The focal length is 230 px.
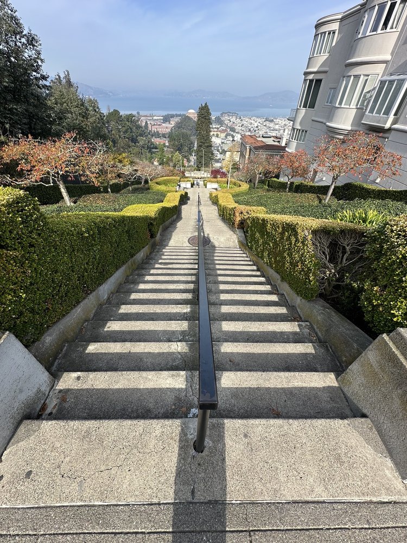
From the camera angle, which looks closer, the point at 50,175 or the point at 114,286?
the point at 114,286

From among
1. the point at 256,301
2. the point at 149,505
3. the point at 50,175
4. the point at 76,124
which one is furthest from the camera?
the point at 76,124

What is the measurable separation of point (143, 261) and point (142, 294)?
11.1 ft

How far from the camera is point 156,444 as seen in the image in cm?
202

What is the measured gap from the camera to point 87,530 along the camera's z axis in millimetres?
1579

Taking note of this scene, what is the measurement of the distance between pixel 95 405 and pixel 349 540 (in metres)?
2.35

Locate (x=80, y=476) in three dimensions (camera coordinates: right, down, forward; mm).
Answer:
(-967, 1612, 1822)

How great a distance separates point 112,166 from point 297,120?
927 inches

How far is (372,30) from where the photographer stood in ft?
56.5

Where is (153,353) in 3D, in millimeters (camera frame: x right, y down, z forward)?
(-681, 1128, 3178)

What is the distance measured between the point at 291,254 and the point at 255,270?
2.71m

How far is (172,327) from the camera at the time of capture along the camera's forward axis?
148 inches

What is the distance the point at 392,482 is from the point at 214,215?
19.1 metres

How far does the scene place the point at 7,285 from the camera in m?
2.47

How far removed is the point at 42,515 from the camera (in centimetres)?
164

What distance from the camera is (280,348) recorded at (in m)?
3.36

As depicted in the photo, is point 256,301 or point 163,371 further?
point 256,301

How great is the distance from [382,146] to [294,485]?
1970 centimetres

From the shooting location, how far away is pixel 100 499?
5.62ft

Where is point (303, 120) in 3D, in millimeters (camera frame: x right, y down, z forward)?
(12099, -18263, 27984)

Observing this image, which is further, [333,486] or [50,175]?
[50,175]

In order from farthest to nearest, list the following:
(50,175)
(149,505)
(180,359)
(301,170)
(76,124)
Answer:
(76,124) → (301,170) → (50,175) → (180,359) → (149,505)

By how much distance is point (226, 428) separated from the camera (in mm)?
2168
